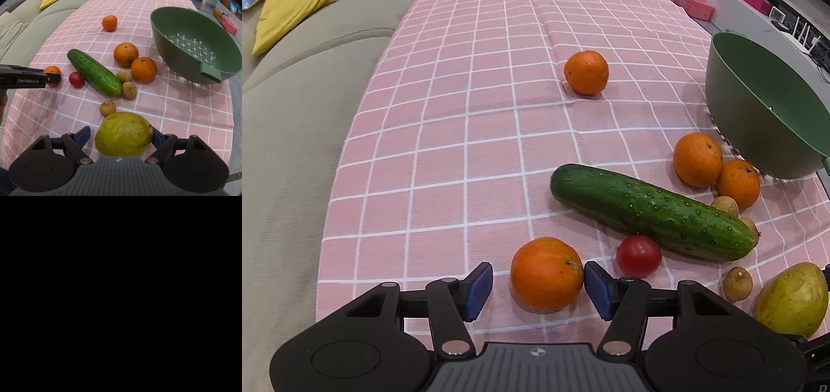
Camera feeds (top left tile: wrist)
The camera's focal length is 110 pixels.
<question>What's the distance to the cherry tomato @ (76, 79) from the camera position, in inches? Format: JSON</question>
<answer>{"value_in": 7.7}</answer>
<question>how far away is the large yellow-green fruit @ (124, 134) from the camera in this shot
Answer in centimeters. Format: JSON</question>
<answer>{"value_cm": 9.7}</answer>
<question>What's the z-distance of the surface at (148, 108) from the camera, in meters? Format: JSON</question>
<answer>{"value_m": 0.179}</answer>
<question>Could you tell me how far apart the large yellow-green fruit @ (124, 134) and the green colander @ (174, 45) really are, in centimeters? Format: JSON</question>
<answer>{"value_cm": 12.0}</answer>
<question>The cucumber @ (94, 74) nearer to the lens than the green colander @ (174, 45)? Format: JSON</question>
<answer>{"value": false}</answer>
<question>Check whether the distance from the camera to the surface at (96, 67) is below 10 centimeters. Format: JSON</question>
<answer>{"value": false}</answer>
